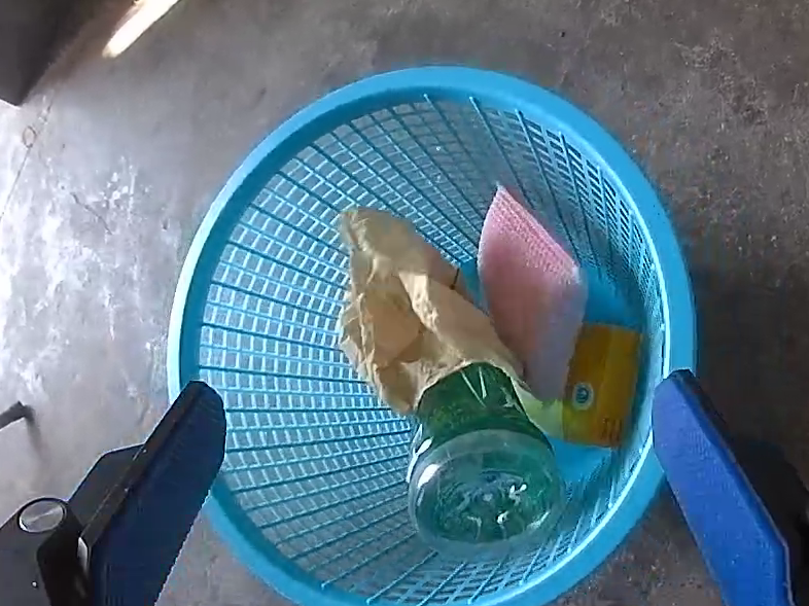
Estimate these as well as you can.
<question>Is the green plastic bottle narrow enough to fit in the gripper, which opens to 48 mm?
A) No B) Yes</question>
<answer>A</answer>
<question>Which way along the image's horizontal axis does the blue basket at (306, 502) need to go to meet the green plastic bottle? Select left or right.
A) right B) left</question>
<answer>A</answer>
